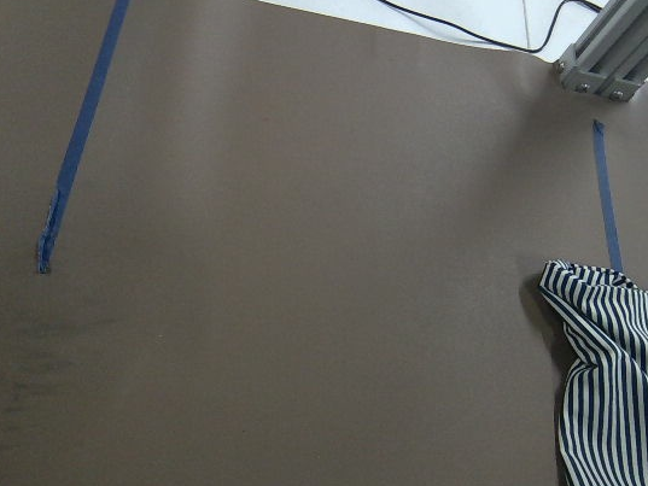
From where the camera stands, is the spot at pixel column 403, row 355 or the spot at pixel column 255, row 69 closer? the spot at pixel column 403, row 355
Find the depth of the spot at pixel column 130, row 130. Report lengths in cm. approx. 39.2cm
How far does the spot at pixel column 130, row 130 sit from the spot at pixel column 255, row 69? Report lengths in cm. approx. 10.6cm
